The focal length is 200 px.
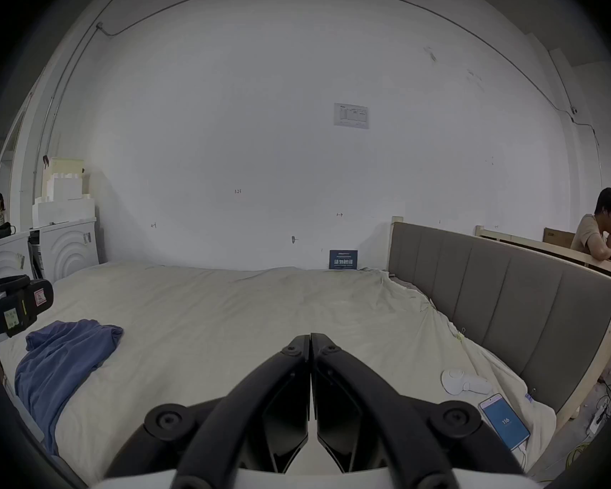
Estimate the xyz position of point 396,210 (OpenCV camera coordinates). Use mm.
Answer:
(581, -221, 1196)

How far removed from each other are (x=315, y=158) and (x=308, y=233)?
1.484 feet

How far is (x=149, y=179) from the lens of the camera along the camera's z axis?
1089 mm

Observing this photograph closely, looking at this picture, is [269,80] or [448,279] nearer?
[448,279]

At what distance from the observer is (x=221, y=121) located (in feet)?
3.459

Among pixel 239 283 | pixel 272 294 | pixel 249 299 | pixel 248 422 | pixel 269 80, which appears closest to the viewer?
pixel 248 422

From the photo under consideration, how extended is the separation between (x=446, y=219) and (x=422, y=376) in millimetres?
1247

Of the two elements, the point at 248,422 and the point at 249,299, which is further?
the point at 249,299

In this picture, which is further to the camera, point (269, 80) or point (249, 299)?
point (269, 80)

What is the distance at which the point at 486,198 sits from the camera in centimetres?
120.1

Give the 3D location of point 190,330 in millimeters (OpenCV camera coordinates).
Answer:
(-349, 257, 515)

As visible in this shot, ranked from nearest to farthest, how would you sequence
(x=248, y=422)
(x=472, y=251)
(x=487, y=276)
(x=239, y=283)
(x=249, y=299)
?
(x=248, y=422) < (x=487, y=276) < (x=472, y=251) < (x=249, y=299) < (x=239, y=283)

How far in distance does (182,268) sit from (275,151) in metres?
0.896

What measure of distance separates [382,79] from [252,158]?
1050 millimetres

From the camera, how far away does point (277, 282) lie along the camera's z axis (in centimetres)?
95.8

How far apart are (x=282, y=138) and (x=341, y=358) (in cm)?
123.4

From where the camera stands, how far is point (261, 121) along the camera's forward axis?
1.070 meters

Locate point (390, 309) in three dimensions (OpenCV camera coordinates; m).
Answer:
(0.305, 0.233, 0.666)

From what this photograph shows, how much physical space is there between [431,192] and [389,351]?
116.5cm

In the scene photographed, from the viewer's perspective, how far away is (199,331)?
0.519 metres

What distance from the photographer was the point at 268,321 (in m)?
0.613

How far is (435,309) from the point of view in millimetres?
599

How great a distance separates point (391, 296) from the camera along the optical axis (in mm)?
762
